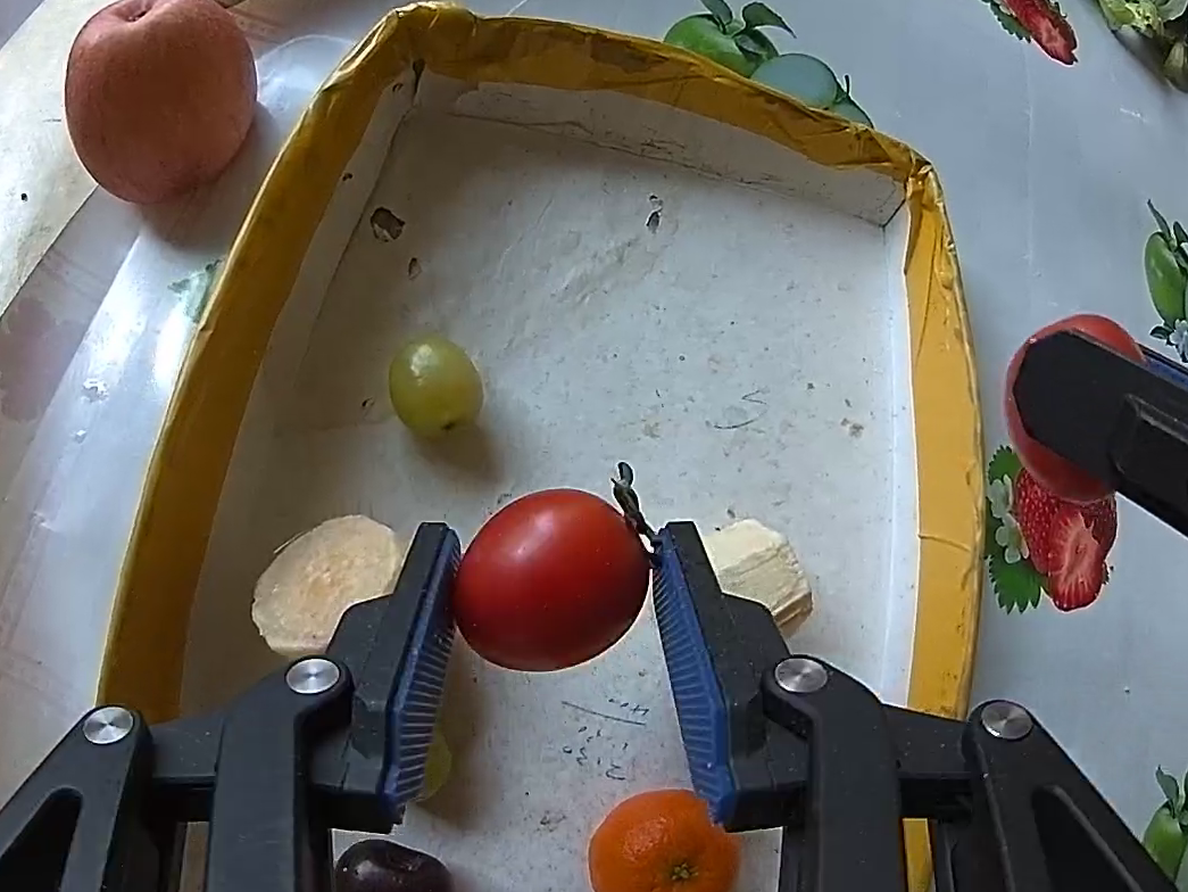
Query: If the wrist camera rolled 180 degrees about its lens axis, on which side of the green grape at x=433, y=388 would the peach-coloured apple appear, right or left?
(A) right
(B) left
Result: A
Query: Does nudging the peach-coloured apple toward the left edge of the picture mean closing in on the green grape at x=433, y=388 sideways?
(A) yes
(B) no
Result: B
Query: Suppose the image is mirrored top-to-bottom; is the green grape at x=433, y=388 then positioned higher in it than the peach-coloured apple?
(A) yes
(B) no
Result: A
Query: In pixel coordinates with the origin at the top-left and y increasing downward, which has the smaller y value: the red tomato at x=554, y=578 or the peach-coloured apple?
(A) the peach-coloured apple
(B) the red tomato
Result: A
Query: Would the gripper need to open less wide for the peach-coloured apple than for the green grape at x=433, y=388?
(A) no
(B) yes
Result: A
